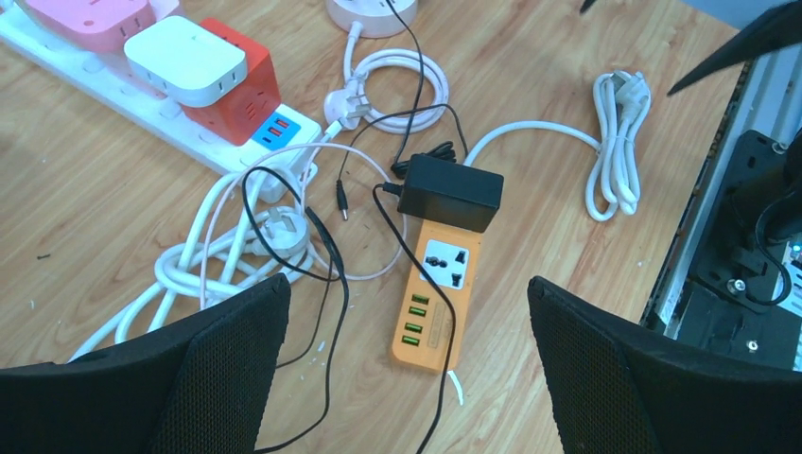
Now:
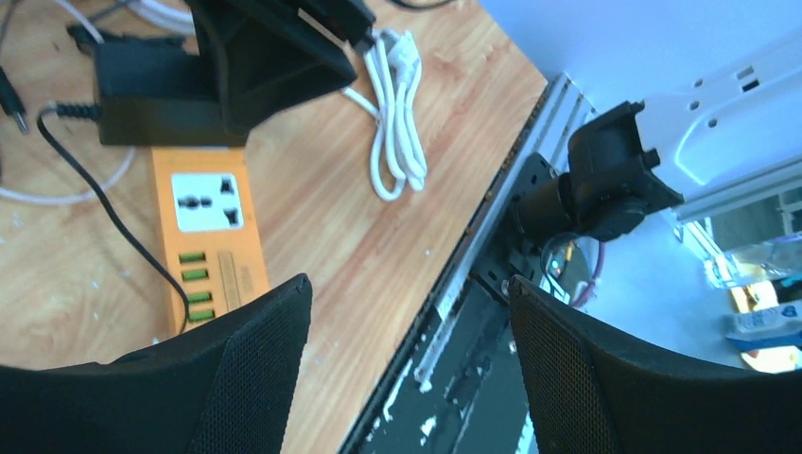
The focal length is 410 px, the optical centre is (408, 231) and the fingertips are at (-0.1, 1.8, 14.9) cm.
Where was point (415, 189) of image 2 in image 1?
[627, 213]
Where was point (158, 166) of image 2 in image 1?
[423, 231]
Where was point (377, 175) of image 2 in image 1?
[591, 201]
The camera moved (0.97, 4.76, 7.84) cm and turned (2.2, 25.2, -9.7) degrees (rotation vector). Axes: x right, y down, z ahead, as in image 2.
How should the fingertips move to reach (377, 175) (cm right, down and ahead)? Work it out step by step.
Match in image 1: (591, 201)
Lens distortion: small
Corrected for the turn = (591, 201) rotated by (-2.2, -25.2, 9.7) degrees = (401, 233)
Shift in y = 233 - 175 = 58 px
Pixels from centre = 233 - 231 = 2 px
Depth = (focal length * move down - pixels from centre * move ahead) / shift = (410 * 4.76 - 2 * 7.84) / 58 = (1951.6 - 15.68) / 58 = 1935.92 / 58 = 33.4 cm
Right of the camera = (x - centre x) * depth / focal length = (377 - 408) * 33.4 / 410 = -2.5 cm
Down from the camera = (y - centre y) * depth / focal length = (175 - 231) * 33.4 / 410 = -4.6 cm
Offset = (right, down, depth) - fingertips = (-2.5, -4.6, 33.4) - (-0.1, 1.8, 14.9) = (-2.4, -6.4, 18.5) cm
Would the fingertips close on that exact spot? no
